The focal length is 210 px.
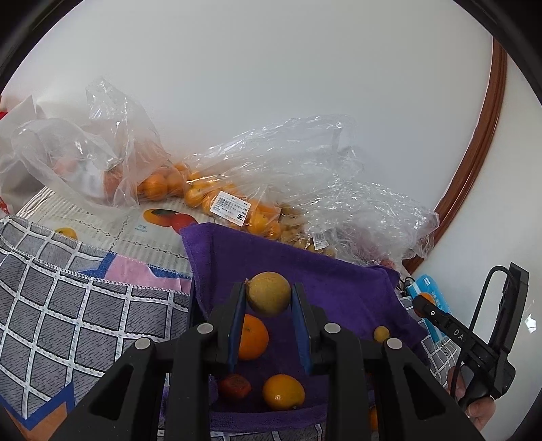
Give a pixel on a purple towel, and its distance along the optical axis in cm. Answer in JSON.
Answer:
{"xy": [339, 288], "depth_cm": 29.7}

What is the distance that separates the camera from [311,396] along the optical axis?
0.139 metres

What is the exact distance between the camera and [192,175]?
30.9 cm

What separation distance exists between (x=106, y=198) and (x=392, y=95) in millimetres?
552

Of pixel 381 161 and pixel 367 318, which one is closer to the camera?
pixel 367 318

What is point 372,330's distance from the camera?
0.245 m

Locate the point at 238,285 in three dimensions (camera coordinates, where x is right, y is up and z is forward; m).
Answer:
(-0.018, -0.036, 0.109)

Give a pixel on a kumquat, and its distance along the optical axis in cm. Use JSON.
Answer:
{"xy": [283, 392], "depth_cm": 11.3}

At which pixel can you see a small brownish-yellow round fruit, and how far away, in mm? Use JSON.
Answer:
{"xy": [268, 294], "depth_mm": 107}

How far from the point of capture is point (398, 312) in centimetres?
27.3

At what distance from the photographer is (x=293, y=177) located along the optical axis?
34.6 cm

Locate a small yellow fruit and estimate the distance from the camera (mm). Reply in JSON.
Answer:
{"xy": [380, 334], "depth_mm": 228}

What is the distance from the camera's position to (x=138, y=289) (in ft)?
0.522

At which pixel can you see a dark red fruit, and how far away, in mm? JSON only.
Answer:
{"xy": [235, 387], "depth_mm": 110}

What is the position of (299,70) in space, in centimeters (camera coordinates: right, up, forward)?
(5.2, 26.9, 30.1)

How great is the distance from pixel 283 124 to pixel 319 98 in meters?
0.122

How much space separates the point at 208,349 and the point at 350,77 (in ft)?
1.476

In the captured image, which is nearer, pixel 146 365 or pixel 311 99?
pixel 146 365

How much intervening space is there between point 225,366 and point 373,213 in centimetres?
33.9

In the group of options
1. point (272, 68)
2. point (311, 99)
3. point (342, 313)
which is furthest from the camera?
point (311, 99)

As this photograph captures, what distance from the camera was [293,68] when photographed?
0.297 meters

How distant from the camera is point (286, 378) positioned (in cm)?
12.5
